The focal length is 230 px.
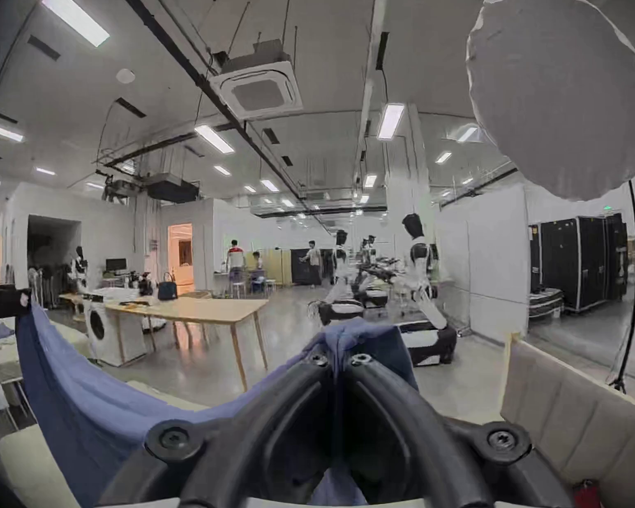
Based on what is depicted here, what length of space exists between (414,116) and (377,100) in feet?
3.847

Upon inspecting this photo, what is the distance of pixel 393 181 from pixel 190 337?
551.2cm

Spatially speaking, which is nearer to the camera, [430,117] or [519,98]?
[519,98]

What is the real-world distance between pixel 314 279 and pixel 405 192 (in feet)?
13.700

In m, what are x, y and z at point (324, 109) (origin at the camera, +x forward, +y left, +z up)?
(5.575, -0.121, 3.919)

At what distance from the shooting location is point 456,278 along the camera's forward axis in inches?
115.45

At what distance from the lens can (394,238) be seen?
5.504 meters

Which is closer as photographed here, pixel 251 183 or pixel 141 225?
pixel 141 225

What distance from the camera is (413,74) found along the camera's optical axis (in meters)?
3.845

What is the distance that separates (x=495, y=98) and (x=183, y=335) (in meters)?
4.381

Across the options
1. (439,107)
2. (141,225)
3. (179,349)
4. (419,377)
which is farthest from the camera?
(141,225)

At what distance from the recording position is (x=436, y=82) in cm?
398.0

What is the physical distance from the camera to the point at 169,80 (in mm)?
3596

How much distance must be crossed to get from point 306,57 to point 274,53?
2243 millimetres

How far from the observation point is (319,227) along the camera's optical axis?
27.440ft

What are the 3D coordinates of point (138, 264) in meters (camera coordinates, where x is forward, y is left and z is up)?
(6.245, 5.895, -0.386)

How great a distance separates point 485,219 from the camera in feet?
7.274

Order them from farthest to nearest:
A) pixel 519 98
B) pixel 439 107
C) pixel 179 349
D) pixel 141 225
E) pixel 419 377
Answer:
pixel 141 225, pixel 439 107, pixel 179 349, pixel 419 377, pixel 519 98

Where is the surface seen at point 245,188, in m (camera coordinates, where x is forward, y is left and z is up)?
(8.415, 2.783, 2.446)

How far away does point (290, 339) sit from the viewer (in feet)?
10.757

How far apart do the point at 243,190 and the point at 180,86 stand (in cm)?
480.6

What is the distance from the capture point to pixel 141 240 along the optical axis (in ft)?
20.768

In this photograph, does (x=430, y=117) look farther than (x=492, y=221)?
Yes
